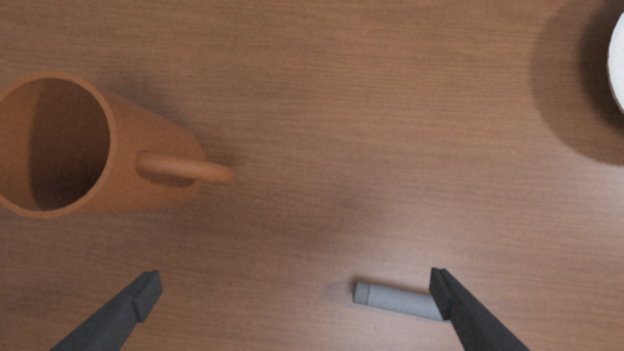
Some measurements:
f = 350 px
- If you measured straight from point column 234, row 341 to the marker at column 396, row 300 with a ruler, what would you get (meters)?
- Just about 0.114 m.
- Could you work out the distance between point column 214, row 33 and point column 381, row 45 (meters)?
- That's roughly 0.123 m.
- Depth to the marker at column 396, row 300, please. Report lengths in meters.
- Its depth is about 0.222 m.
